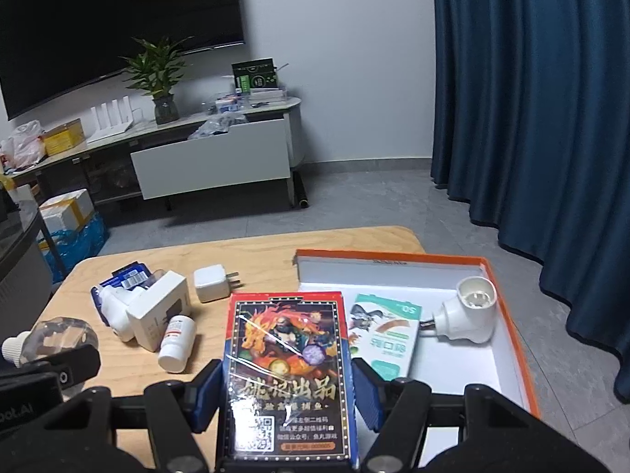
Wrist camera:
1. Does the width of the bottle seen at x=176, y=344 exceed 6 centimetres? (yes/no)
No
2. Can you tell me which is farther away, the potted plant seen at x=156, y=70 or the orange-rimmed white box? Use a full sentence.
In this photo, of the potted plant seen at x=156, y=70 and the orange-rimmed white box, the more distant one is the potted plant.
